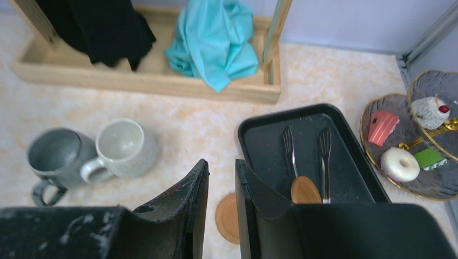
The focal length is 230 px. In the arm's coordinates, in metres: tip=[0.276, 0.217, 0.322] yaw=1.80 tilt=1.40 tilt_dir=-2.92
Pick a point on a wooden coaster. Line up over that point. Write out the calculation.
Wooden coaster: pixel (226, 217)
Going straight down, the gripper lands at: (218, 229)
Error right in the image: about 0.015 m
Error up in the image: about 0.020 m
Image right, in the arm's axes = (cos(yaw), sin(yaw)) = (cos(1.80), sin(1.80)) = (-0.227, 0.974)
Image up, in the arm's axes = (-sin(yaw), cos(yaw)) = (-0.974, -0.227)
Move = error right * image right + error up * image up = 0.015 * (-0.227, 0.974) + 0.020 * (-0.974, -0.227) = (-0.023, 0.010) m
Goal = tip + move = (0.276, 0.217) + (-0.023, 0.010) = (0.253, 0.227) m
Length of the move = sqrt((-0.023)^2 + 0.010^2) = 0.025 m
Lined up before the move (within 0.02 m)? 0.025 >= 0.02, so no
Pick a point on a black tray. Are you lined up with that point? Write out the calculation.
Black tray: pixel (357, 188)
Going straight down, the gripper lands at: (218, 229)
Error right in the image: about 0.276 m
Error up in the image: about 0.076 m
Image right, in the arm's axes = (cos(yaw), sin(yaw)) = (cos(1.80), sin(1.80)) = (-0.227, 0.974)
Image up, in the arm's axes = (-sin(yaw), cos(yaw)) = (-0.974, -0.227)
Move = error right * image right + error up * image up = 0.276 * (-0.227, 0.974) + 0.076 * (-0.974, -0.227) = (-0.137, 0.252) m
Goal = tip + move = (0.276, 0.217) + (-0.137, 0.252) = (0.139, 0.469) m
Length of the move = sqrt((-0.137)^2 + 0.252^2) = 0.287 m
Lined up (within 0.02 m)? 0.287 >= 0.02, so no
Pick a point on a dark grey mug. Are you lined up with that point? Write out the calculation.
Dark grey mug: pixel (62, 148)
Going straight down, the gripper lands at: (218, 229)
Error right in the image: about -0.275 m
Error up in the image: about 0.121 m
Image right, in the arm's axes = (cos(yaw), sin(yaw)) = (cos(1.80), sin(1.80)) = (-0.227, 0.974)
Image up, in the arm's axes = (-sin(yaw), cos(yaw)) = (-0.974, -0.227)
Move = error right * image right + error up * image up = -0.275 * (-0.227, 0.974) + 0.121 * (-0.974, -0.227) = (-0.055, -0.295) m
Goal = tip + move = (0.276, 0.217) + (-0.055, -0.295) = (0.221, -0.078) m
Length of the move = sqrt((-0.055)^2 + (-0.295)^2) = 0.300 m
Lined up (within 0.02 m)? 0.300 >= 0.02, so no
